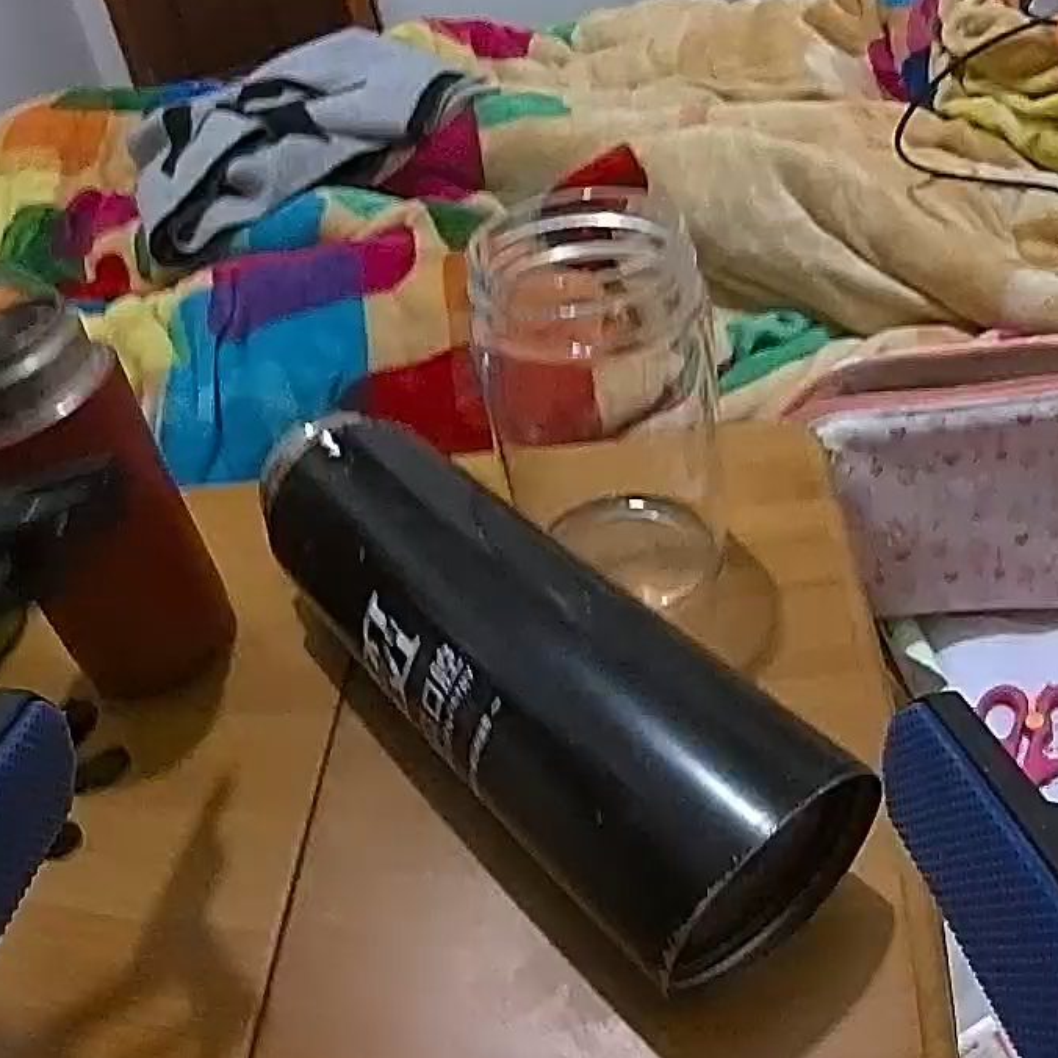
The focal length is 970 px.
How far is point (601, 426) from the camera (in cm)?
26.4
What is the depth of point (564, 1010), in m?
0.199
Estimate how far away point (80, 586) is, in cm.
28.7
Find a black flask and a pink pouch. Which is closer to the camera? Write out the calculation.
Black flask: at (568, 695), depth ≈ 20.0 cm
Pink pouch: at (985, 490), depth ≈ 43.4 cm
Depths: 20.0 < 43.4
Answer: black flask
